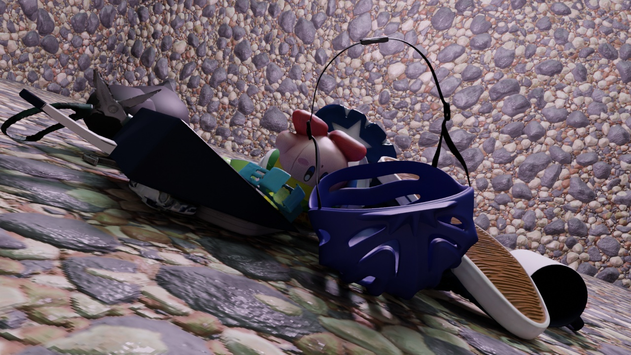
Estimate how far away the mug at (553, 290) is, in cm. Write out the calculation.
Edge pixels: (535, 252), (575, 331)
Physical size parallel to the image plane ~ 11.7 cm
Size in pixels = sqrt((575 - 535)**2 + (331 - 252)**2) = 89 px
Focal length ~ 450 px
Depth = focal length * physical size / size in pixels = 450 * 11.7 / 89 = 59.2 cm
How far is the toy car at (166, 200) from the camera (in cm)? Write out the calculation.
Edge pixels: (129, 187), (196, 211)
Physical size parallel to the image plane ~ 7.5 cm
Size in pixels = sqrt((196 - 129)**2 + (211 - 187)**2) = 71 px
Depth = focal length * physical size / size in pixels = 450 * 7.5 / 71 = 47.5 cm
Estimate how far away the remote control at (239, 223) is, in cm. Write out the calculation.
Edge pixels: (197, 208), (276, 232)
Physical size parallel to the image plane ~ 10.0 cm
Size in pixels = sqrt((276 - 197)**2 + (232 - 208)**2) = 83 px
Depth = focal length * physical size / size in pixels = 450 * 10.0 / 83 = 54.2 cm
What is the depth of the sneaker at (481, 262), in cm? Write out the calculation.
Edge pixels: (400, 172), (542, 333)
Physical size parallel to the image plane ~ 26.6 cm
Size in pixels = sqrt((542 - 400)**2 + (333 - 172)**2) = 215 px
Depth = focal length * physical size / size in pixels = 450 * 26.6 / 215 = 55.7 cm
